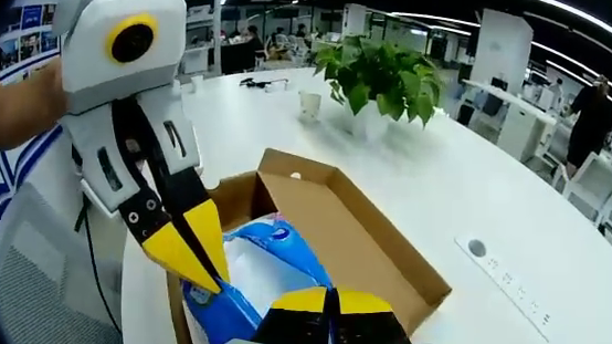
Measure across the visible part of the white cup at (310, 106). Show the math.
True span ≈ 9.5 cm
Edges: (310, 93), (310, 122)
Span in pixels = 122 - 93 = 29 px
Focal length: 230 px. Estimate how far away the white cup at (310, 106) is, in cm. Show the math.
Depth = focal length × true span / span in pixels = 230 × 9.5 / 29 = 75.3 cm
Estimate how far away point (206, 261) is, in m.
0.108
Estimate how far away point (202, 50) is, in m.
1.693
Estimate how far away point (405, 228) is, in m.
0.399
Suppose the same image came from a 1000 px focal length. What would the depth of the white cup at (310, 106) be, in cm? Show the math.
Depth = focal length × true span / span in pixels = 1000 × 9.5 / 29 = 327.6 cm
